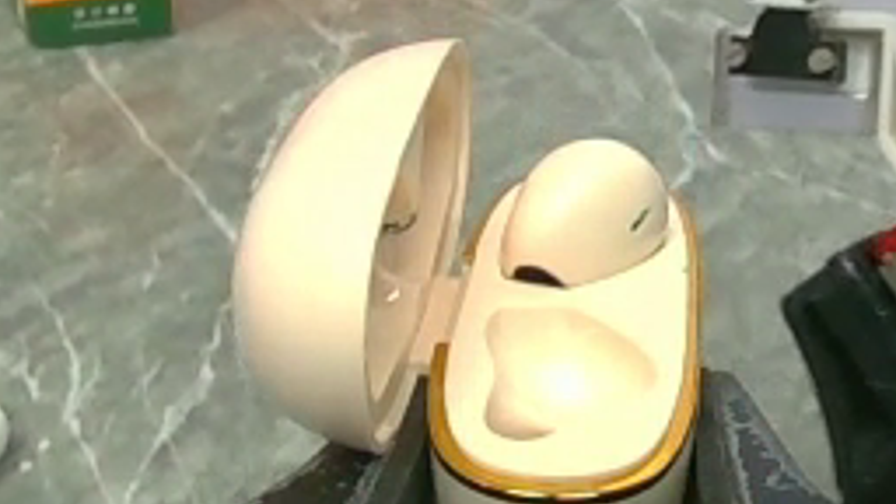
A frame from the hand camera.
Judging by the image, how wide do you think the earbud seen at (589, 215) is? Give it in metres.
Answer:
From the image, the width of the earbud seen at (589, 215) is estimated at 0.015 metres.
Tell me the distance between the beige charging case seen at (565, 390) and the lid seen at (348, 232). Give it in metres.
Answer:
The lid seen at (348, 232) lies at a distance from the beige charging case seen at (565, 390) of about 0.024 metres.
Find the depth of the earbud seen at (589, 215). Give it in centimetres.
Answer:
The earbud seen at (589, 215) appears at a camera distance of 13.1 centimetres.
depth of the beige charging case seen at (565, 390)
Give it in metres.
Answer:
The estimated depth of the beige charging case seen at (565, 390) from the camera is 0.117 metres.
